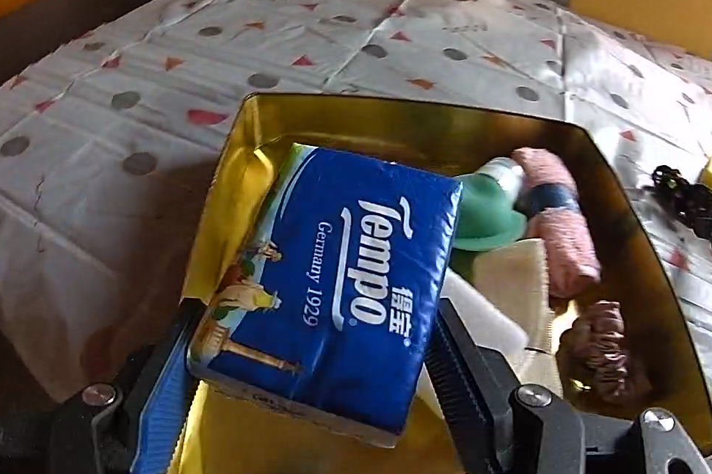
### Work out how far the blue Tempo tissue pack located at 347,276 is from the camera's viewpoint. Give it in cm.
10.3 cm.

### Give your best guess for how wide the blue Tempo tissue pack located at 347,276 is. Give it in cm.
4.8 cm.

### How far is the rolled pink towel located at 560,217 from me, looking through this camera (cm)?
26.1 cm.

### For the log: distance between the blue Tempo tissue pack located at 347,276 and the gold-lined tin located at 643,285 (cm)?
24.7 cm.

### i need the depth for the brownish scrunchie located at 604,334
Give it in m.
0.208 m.

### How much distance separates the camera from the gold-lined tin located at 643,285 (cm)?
23.1 cm.

